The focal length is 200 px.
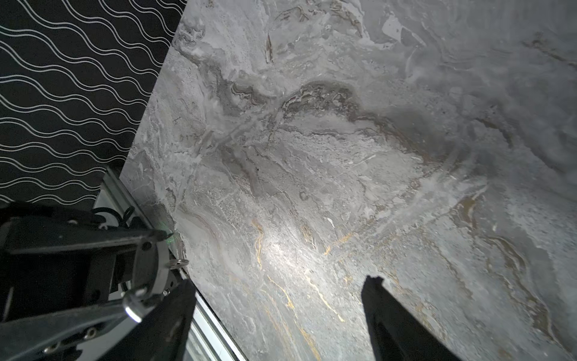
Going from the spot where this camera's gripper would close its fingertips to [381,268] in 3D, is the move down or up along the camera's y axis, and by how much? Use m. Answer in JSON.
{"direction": "down", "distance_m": 0.052}

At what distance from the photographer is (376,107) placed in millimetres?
257

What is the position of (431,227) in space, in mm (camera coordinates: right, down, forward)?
(168, 53, 220)

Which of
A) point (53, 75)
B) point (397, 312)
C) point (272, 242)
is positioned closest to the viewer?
point (397, 312)

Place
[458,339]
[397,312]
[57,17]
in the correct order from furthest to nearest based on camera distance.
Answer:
1. [57,17]
2. [458,339]
3. [397,312]

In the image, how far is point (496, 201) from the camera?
198mm

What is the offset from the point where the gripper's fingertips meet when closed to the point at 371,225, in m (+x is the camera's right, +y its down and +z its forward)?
(0.116, 0.007, 0.154)

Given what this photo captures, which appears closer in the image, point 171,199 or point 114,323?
point 114,323

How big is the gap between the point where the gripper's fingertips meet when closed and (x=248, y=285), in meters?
0.26

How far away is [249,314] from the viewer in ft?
1.04

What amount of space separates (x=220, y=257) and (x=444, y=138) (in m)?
0.36

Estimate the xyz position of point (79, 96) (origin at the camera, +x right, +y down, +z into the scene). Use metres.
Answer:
(-0.449, -0.167, 0.455)

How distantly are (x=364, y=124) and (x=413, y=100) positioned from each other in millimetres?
58

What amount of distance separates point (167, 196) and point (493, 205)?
513 mm

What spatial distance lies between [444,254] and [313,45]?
1.000 feet

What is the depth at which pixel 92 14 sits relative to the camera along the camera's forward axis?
0.41 m

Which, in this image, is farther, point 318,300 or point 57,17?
point 57,17

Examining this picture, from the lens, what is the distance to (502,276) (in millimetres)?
192

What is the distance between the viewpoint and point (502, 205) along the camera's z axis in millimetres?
196

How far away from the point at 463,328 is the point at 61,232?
0.34 metres

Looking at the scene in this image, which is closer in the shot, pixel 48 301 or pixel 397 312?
pixel 397 312

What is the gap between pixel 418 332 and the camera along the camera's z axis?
62 mm

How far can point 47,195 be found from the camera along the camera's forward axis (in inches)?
19.40

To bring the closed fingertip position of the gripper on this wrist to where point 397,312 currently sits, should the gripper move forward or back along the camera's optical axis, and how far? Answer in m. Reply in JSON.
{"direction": "back", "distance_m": 0.024}

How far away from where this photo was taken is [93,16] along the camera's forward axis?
415 mm

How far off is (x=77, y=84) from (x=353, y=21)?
0.57m

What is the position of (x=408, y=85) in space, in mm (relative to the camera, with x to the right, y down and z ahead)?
(157, -101, 243)
